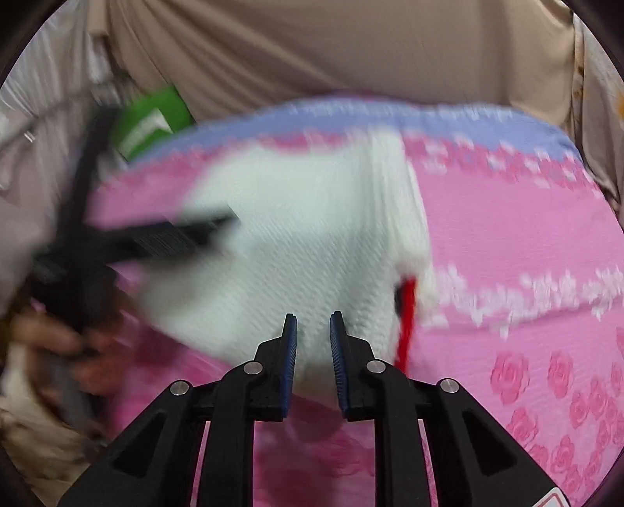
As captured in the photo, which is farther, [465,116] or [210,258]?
[465,116]

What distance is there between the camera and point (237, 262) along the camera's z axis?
0.17m

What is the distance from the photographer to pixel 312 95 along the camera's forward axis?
0.59 metres

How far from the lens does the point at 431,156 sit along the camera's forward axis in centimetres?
30.3

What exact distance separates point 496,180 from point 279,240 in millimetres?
309

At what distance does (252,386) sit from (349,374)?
0.03 metres

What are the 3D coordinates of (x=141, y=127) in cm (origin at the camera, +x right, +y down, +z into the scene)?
(-64.4, -51.0, 63.5)

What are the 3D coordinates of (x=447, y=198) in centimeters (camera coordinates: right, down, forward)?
(15.6, -7.5, 24.3)

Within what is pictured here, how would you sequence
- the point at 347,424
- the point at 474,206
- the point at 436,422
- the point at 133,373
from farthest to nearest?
the point at 474,206 > the point at 133,373 > the point at 347,424 > the point at 436,422

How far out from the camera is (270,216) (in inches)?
7.37

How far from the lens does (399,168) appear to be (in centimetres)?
19.5

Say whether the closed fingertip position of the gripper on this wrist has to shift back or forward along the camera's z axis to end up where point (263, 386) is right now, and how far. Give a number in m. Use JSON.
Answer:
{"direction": "back", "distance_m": 0.059}

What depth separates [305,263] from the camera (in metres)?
0.16

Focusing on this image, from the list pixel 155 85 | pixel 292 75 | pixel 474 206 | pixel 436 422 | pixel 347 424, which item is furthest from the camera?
pixel 155 85

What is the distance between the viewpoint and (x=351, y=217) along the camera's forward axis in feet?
0.57

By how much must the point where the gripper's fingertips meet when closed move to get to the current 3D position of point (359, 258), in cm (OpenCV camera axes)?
(2.8, -3.9, 1.9)

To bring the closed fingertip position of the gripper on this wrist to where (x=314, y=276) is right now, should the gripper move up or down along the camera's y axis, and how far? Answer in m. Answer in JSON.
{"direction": "up", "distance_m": 0.028}

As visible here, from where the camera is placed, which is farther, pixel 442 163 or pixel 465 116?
pixel 465 116

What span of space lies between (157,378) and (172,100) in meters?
0.92

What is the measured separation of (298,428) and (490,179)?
360mm

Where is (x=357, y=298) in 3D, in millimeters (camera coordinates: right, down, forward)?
(24, 19, 130)

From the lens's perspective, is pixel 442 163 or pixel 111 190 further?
pixel 111 190

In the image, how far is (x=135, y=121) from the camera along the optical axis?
617 mm

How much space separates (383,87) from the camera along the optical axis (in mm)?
472

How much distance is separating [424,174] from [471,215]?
0.09 m

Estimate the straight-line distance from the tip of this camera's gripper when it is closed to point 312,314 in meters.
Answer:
0.01

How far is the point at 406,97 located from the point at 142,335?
69.6 cm
